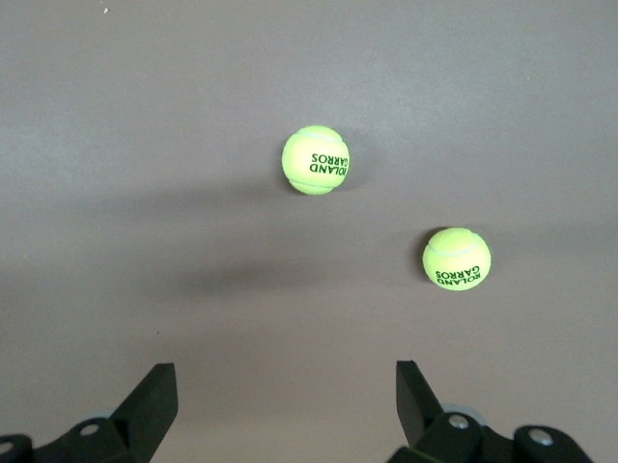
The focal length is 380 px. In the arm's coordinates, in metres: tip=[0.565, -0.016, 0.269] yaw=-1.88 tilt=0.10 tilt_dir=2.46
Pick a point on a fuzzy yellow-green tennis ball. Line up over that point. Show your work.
Fuzzy yellow-green tennis ball: pixel (316, 156)
Where the gripper would land: (308, 235)
Gap right in the image ≈ 0.012 m
Gap up in the image ≈ 0.089 m
Image right, in the arm's axes = (cos(yaw), sin(yaw)) = (cos(-1.88), sin(-1.88)) = (-0.304, -0.953)
Image up, in the arm's axes = (-sin(yaw), cos(yaw)) = (0.953, -0.304)
Move = gap right × image right + gap up × image up = 0.012 × (-0.304, -0.953) + 0.089 × (0.953, -0.304) = (0.081, -0.038) m
Target = tip + move = (0.565, -0.016) + (0.081, -0.038) = (0.646, -0.054) m
Length of the move = √(0.081² + (-0.038)²) = 0.089 m
Already lined up (within 0.02 m)? 0.089 ≥ 0.02, so no
